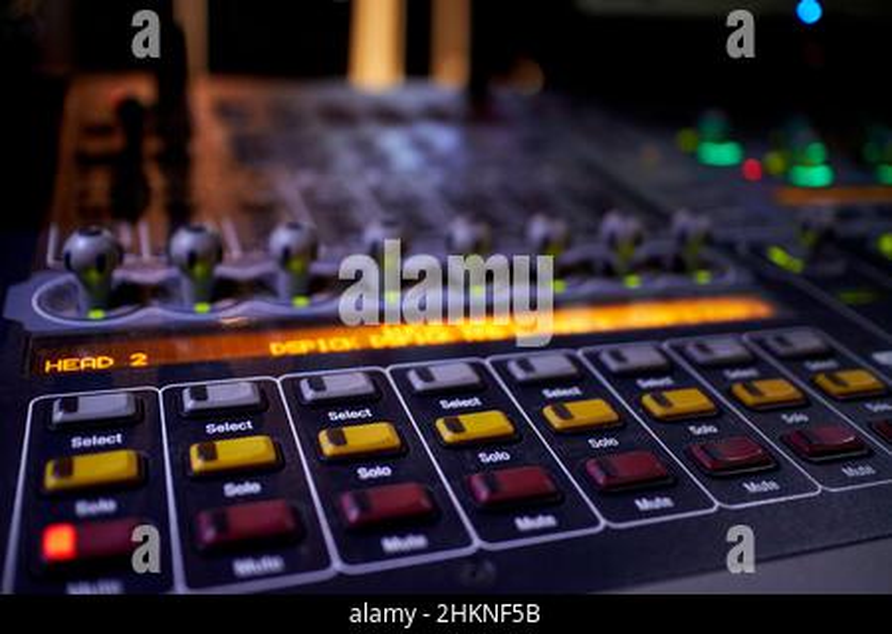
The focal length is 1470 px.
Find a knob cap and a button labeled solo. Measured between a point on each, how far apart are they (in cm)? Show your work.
Knob cap: pixel (94, 266), depth ≈ 29.0 cm
Button labeled solo: pixel (232, 456), depth ≈ 24.5 cm
Offset across the image ≈ 4.7 cm
Depth offset = 29.0 − 24.5 = 4.5 cm
Distance = √(offset across the image² + depth offset²) = √(4.7² + 4.5²) = 6.5 cm
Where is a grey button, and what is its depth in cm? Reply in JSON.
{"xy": [96, 411], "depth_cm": 25.4}
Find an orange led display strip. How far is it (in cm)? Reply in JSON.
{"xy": [383, 337], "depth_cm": 29.6}
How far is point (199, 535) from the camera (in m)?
0.230
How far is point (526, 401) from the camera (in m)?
0.276
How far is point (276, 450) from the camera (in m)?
0.250
